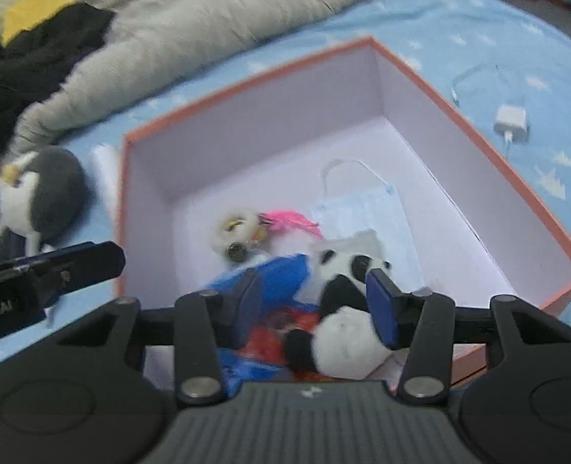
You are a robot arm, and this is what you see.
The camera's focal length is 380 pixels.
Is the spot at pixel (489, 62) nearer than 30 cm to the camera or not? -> no
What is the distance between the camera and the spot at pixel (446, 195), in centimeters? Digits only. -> 36.2
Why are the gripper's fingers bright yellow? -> They aren't yellow; the gripper's fingers are black.
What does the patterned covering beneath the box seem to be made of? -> It seems to be made of fabric.
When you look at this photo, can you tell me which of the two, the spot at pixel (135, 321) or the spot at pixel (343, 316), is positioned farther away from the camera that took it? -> spot at pixel (343, 316)
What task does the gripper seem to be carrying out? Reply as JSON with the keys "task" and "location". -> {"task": "picking up or placing soft items", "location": "open box"}
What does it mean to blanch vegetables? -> It means briefly boiling them and then cooling them quickly in ice water.
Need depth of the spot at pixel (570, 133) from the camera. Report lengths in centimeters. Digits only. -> 36.3
